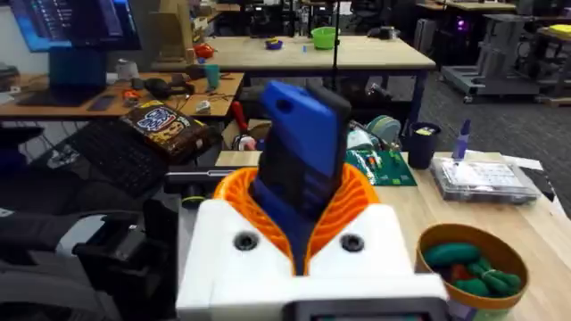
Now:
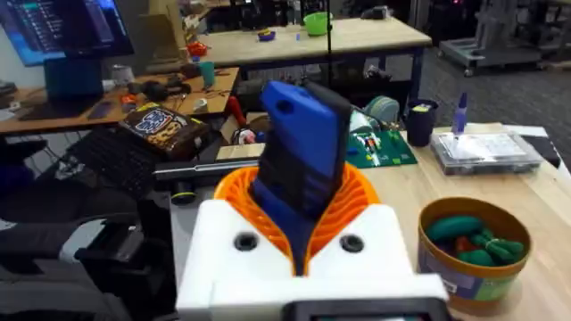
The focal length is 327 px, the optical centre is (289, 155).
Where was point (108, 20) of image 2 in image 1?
[118, 15]
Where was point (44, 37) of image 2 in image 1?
[52, 24]
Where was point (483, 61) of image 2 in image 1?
[482, 89]
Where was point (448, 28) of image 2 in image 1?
[451, 54]
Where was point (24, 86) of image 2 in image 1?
[26, 71]
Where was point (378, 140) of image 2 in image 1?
[379, 159]
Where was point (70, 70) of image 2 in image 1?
[75, 60]
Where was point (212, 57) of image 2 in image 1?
[218, 60]
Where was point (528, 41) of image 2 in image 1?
[528, 74]
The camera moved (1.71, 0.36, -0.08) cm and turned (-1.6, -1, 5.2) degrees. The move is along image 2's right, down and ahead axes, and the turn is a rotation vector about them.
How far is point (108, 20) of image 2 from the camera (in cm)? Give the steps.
Same point in image 1: (118, 15)
Lens distortion: small
With the camera's turn undone = (118, 15) rotated by (1.6, 1, -5.2) degrees = (111, 21)
Disparity in x = 111 - 108 = 3 px, too small to triangulate
Depth ≈ 163.0 cm
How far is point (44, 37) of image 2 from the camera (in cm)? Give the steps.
Same point in image 1: (52, 24)
Lens distortion: small
With the camera's turn undone = (52, 24) rotated by (1.6, 1, -5.2) degrees = (47, 37)
Disparity in x = 47 - 44 = 3 px, too small to triangulate
Depth ≈ 166.2 cm
